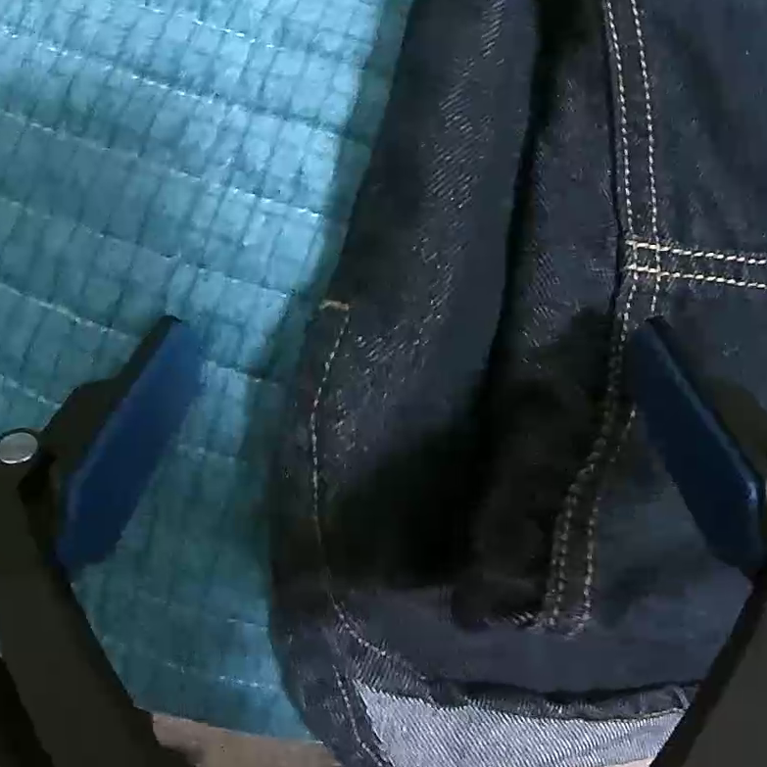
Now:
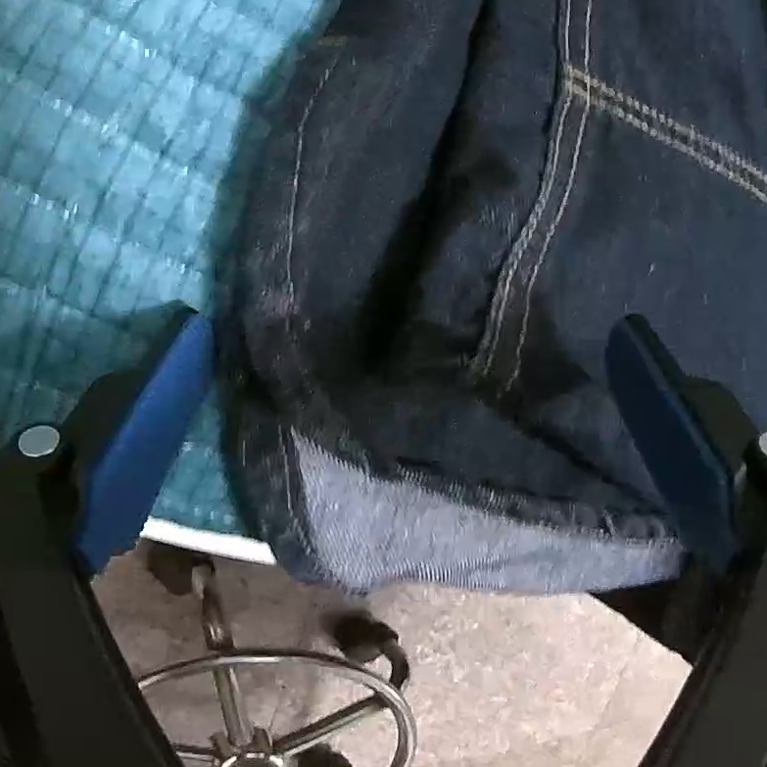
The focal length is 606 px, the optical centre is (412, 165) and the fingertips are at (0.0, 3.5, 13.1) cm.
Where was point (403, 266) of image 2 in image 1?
[444, 516]
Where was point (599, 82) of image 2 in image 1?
[670, 244]
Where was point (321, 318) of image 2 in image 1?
[366, 582]
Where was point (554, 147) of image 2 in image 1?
[618, 353]
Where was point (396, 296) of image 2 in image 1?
[440, 545]
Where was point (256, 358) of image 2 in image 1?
[303, 628]
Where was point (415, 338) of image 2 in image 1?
[472, 596]
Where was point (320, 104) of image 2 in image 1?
[329, 393]
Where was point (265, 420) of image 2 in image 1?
[321, 673]
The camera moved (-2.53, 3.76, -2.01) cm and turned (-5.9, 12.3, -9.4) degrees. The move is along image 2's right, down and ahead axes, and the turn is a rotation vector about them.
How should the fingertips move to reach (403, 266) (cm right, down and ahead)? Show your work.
Same point in image 1: (444, 516)
Lens distortion: too large to triangulate
Estimated depth ≈ 13.3 cm
Right of the camera = (x - centre x) · depth / focal length = (403 - 412) · 13.3 / 606 = -0.2 cm
Down from the camera = (y - centre y) · depth / focal length = (266 - 165) · 13.3 / 606 = 2.2 cm
Offset = (right, down, depth) - fingertips = (-0.2, 2.2, 13.3) - (0.0, 3.5, 13.1) = (-0.2, -1.3, 0.2) cm
Between the fingers? maybe
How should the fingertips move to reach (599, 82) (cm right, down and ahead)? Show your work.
Same point in image 1: (670, 244)
Lens distortion: too large to triangulate
Estimated depth ≈ 15.1 cm
Right of the camera ≈ 4.9 cm
Down from the camera ≈ -2.1 cm
Offset = (right, down, depth) - fingertips = (4.9, -2.1, 15.1) - (0.0, 3.5, 13.1) = (4.9, -5.6, 2.0) cm
Between the fingers? no
